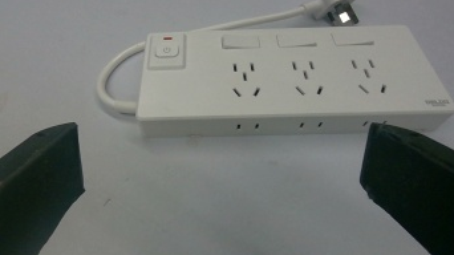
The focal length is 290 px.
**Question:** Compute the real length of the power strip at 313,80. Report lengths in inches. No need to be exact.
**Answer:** Around 8 in, longest side.

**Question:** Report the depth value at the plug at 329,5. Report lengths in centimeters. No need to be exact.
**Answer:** The plug at 329,5 sits about 25 cm away.

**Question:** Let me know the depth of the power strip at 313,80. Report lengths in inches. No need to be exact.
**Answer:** I'd estimate 8 in.

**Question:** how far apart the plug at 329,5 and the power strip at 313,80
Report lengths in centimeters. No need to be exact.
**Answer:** Looks like 9 cm.

